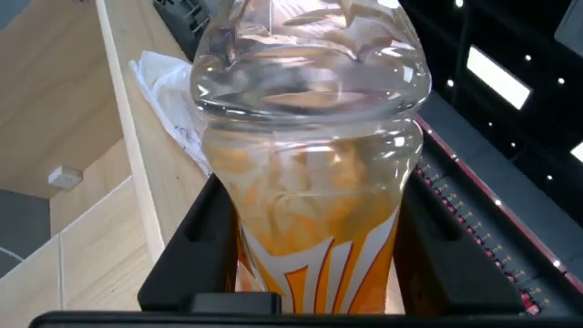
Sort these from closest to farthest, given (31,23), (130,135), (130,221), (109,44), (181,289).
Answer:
1. (181,289)
2. (130,221)
3. (130,135)
4. (109,44)
5. (31,23)

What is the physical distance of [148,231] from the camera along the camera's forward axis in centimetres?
30.0

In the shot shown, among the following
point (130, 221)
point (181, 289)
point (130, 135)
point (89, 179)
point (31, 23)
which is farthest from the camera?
point (89, 179)

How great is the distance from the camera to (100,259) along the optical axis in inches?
12.81

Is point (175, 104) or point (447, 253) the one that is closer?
point (447, 253)

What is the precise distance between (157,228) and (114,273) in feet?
0.216

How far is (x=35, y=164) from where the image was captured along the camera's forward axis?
1.137 m

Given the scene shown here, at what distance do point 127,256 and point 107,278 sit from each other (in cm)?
3.4

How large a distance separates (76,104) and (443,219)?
1.270 meters

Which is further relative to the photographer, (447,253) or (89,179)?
(89,179)

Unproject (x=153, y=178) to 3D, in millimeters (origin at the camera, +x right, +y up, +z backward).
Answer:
(-164, -19, -355)

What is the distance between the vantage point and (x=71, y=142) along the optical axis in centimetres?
113.9

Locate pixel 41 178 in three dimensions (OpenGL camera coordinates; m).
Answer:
(-1.008, -0.064, -1.189)

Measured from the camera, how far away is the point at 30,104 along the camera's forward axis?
98.3cm

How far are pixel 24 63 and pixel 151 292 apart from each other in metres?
1.183

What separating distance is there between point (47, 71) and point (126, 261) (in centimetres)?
95.5

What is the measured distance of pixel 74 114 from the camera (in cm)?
106.3

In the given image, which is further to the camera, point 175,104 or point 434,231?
point 175,104

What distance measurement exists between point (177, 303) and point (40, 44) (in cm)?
115.1

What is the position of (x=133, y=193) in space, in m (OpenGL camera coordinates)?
(-0.178, -0.035, -0.335)

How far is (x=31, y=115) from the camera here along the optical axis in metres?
1.006

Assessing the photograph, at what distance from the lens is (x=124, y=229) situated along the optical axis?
0.322 m

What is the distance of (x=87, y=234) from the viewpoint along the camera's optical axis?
1.154 feet
